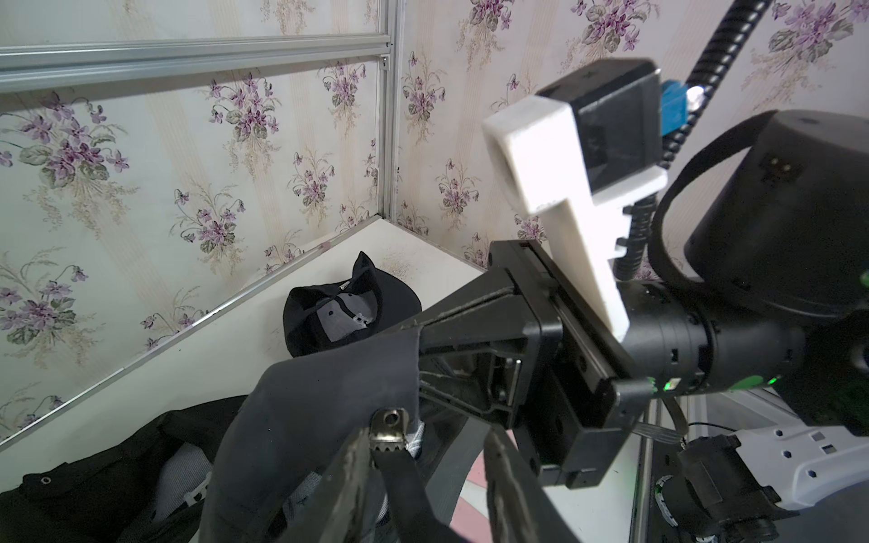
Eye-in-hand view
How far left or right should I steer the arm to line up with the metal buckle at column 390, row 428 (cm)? 1.5 centimeters left to line up with the metal buckle at column 390, row 428.
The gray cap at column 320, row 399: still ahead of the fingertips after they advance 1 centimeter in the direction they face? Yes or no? Yes.
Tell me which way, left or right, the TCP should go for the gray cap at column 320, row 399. Confirmed: left.
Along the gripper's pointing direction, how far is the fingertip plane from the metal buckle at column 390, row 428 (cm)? 1.8 centimeters in the pointing direction.
